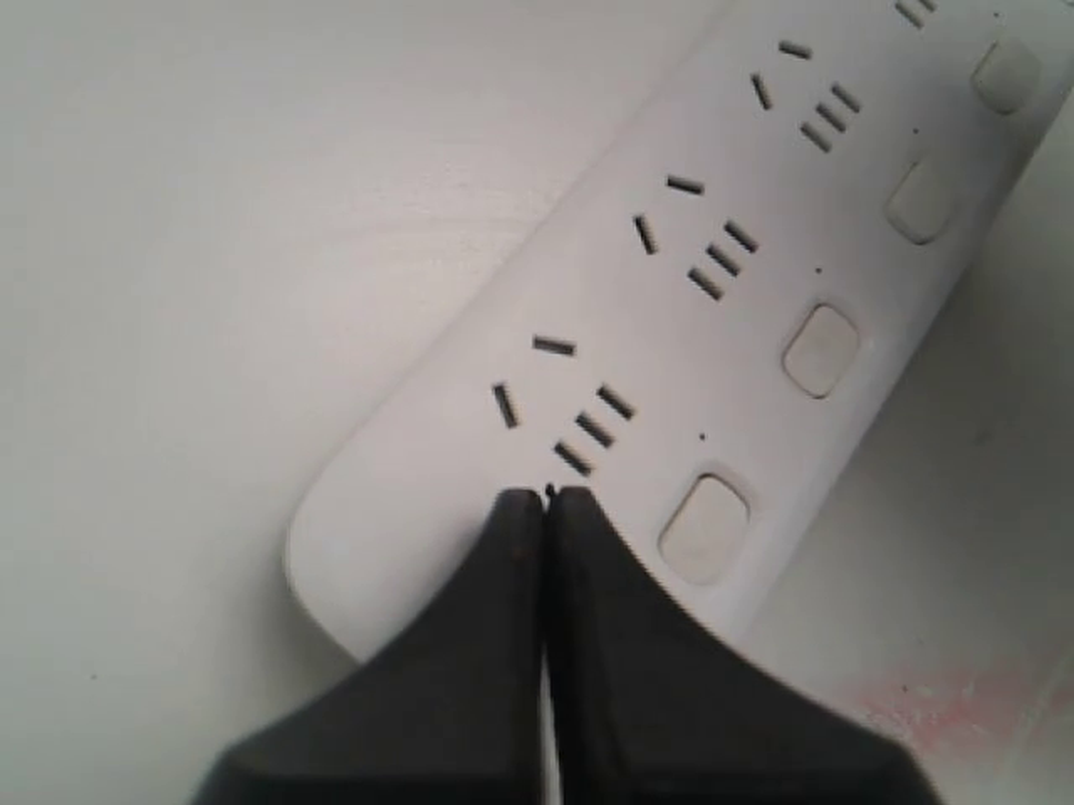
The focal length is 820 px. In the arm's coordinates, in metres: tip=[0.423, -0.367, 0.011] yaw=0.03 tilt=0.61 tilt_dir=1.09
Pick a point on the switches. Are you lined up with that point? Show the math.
Switches: at (700, 529)
Spot straight below the gripper: (477, 566)
Error right in the image ~ 0.033 m
Error up in the image ~ 0.008 m
Image right, in the arm's axes = (cos(yaw), sin(yaw)) = (cos(0.03), sin(0.03)) = (1.000, 0.030)
Image up, in the arm's axes = (-sin(yaw), cos(yaw)) = (-0.030, 1.000)
Move = error right * image right + error up * image up = 0.033 * (1.000, 0.030) + 0.008 * (-0.030, 1.000) = (0.033, 0.009) m
Goal = tip + move = (0.423, -0.367) + (0.033, 0.009) = (0.456, -0.358) m
Length of the move = sqrt(0.033**2 + 0.009**2) = 0.034 m
Lined up (within 0.02 m)? 0.034 >= 0.02, so no
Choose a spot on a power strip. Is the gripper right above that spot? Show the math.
Power strip: at (418, 522)
Spot straight below the gripper: (477, 566)
Error right in the image ~ -0.016 m
Error up in the image ~ 0.008 m
Image right, in the arm's axes = (cos(yaw), sin(yaw)) = (cos(0.03), sin(0.03)) = (1.000, 0.030)
Image up, in the arm's axes = (-sin(yaw), cos(yaw)) = (-0.030, 1.000)
Move = error right * image right + error up * image up = -0.016 * (1.000, 0.030) + 0.008 * (-0.030, 1.000) = (-0.016, 0.008) m
Goal = tip + move = (0.423, -0.367) + (-0.016, 0.008) = (0.407, -0.359) m
Length of the move = sqrt((-0.016)**2 + 0.008**2) = 0.018 m
Lined up (within 0.02 m)? 0.018 < 0.02, so yes
